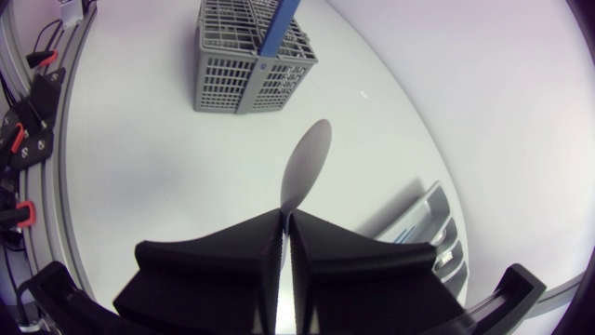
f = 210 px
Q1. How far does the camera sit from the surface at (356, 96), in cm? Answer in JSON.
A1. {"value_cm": 47.5}

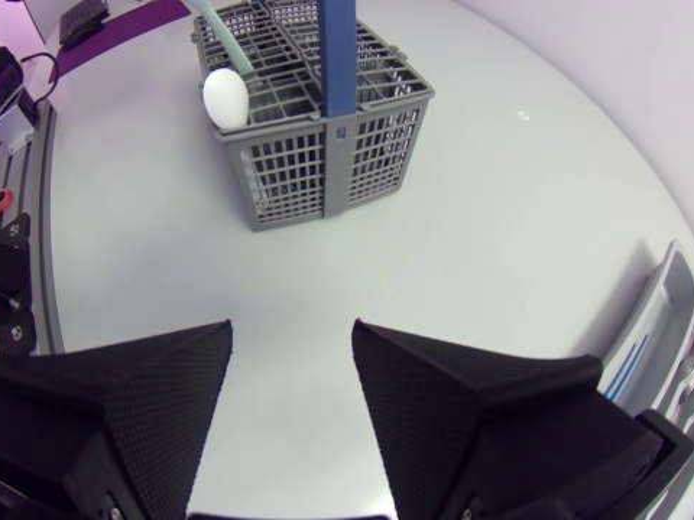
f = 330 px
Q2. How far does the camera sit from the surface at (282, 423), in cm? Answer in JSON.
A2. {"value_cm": 21.5}

